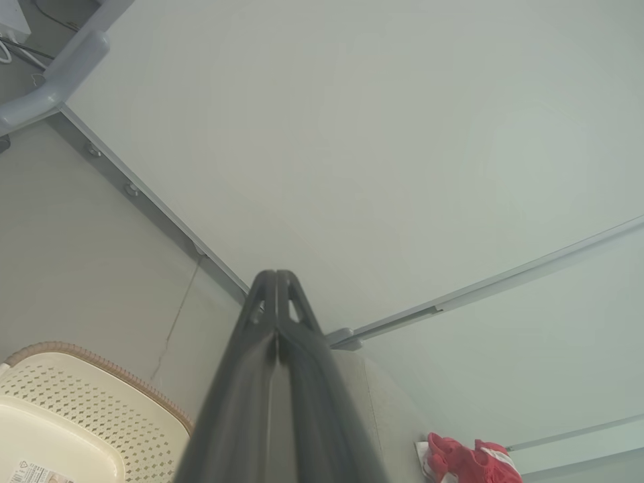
Find the distance between the point at (498,129) and the point at (39,139). Report lengths in m. A rough figure will do. 0.88 m
What's the z-distance of the point at (498,129) from the camera in m? A rough figure will do. 0.64 m
i need the depth for the point at (27,69)
Report lengths in m. A rough figure will do. 0.60 m
Am I right that the point at (249,106) is closer to the camera than the point at (310,187), or not? Yep
